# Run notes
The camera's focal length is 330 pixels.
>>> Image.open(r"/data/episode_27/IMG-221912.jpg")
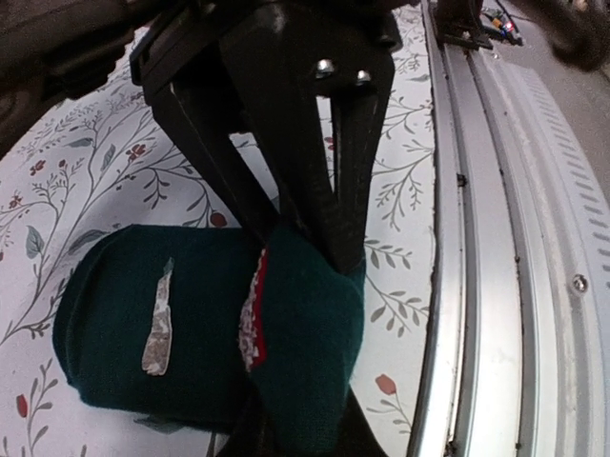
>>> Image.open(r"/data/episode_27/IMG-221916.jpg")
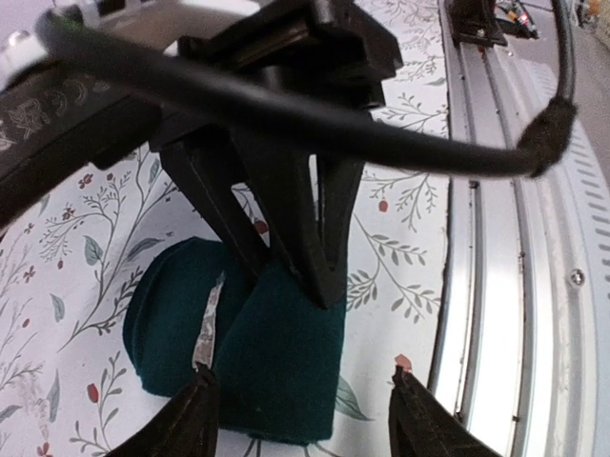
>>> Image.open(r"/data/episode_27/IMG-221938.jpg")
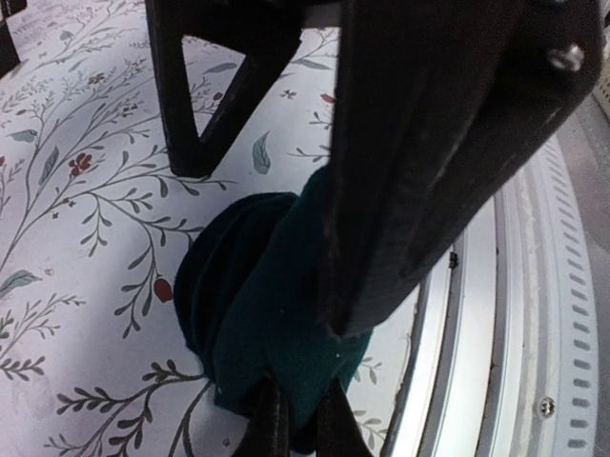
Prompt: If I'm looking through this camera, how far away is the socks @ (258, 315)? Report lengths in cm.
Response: 8.8

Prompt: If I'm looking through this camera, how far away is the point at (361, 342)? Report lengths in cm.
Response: 8.8

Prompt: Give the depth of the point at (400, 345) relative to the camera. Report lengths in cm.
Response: 12.2

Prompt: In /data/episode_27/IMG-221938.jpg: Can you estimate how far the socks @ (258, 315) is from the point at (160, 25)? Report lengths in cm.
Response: 10.1

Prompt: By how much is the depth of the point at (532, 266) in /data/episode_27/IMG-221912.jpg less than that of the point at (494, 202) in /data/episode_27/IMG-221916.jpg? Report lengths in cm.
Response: 4.3

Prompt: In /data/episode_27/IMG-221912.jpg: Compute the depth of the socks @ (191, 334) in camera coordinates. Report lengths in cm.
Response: 10.9

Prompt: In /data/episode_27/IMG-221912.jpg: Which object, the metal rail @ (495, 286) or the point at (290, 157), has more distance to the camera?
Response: metal rail @ (495, 286)

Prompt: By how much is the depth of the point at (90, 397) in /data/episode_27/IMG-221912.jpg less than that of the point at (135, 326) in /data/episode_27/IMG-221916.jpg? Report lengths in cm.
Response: 4.9

